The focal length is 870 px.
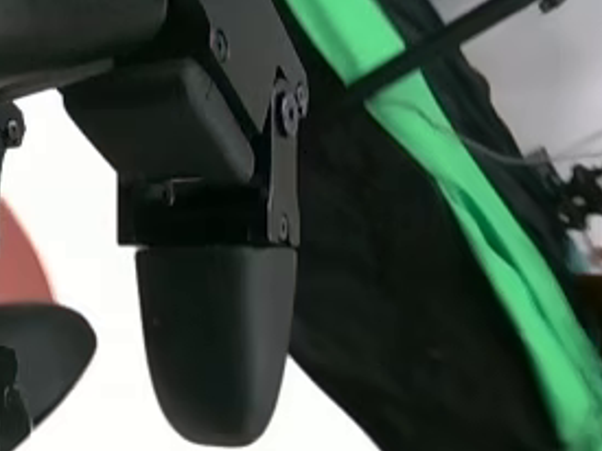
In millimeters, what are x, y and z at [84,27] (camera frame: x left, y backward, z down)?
(20, -79, -18)

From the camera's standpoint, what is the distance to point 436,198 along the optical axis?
88.7 centimetres

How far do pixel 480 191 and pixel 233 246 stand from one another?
87.9 cm

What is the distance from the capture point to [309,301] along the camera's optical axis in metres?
0.921

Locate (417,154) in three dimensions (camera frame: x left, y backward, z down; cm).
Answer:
(-11.1, -88.4, -7.0)

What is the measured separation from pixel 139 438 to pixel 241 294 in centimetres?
27.8

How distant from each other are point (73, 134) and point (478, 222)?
53.8 cm

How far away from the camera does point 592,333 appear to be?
1.231 meters

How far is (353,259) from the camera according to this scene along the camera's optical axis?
90.9 cm

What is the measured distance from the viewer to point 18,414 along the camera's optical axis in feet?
0.355

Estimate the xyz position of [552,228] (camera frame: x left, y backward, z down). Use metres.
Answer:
(-0.375, -1.376, 0.007)

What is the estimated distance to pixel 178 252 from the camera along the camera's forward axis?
4.97 inches

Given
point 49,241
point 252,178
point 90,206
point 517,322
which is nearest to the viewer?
point 252,178

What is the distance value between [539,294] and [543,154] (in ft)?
3.594

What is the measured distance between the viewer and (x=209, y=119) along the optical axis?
0.383 ft

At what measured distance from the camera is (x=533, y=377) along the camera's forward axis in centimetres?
93.3

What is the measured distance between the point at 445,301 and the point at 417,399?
4.51 inches

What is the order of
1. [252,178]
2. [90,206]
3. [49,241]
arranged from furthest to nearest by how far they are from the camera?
[90,206] → [49,241] → [252,178]

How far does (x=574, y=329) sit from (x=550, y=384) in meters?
0.201

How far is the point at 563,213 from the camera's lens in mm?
1397

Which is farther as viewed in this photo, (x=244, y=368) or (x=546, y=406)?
(x=546, y=406)

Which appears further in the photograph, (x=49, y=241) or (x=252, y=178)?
(x=49, y=241)

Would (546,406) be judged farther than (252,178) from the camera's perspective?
Yes
